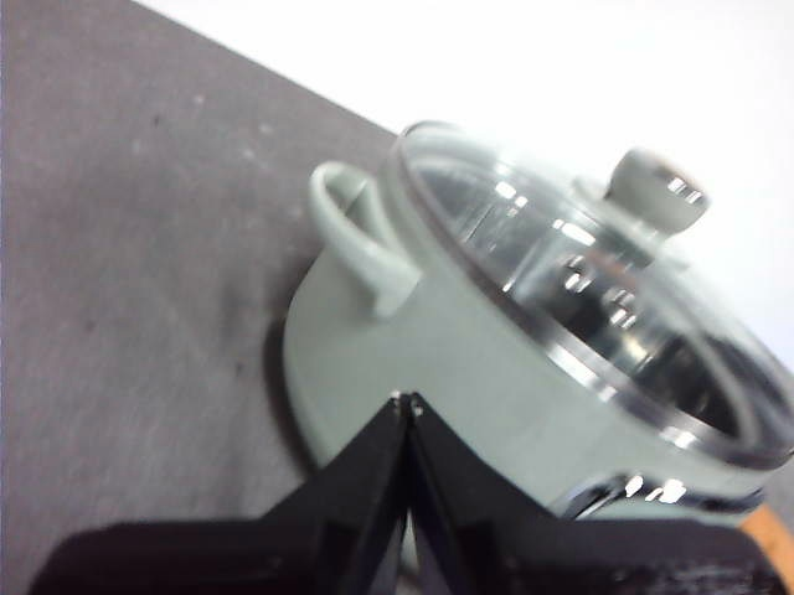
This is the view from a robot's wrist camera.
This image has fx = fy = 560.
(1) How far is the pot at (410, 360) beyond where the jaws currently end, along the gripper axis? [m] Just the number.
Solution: 0.087
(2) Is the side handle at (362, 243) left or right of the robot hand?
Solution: left
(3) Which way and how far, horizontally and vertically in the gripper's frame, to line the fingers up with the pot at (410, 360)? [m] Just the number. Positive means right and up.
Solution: 0.002, -0.030
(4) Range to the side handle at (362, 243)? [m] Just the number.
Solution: 0.209
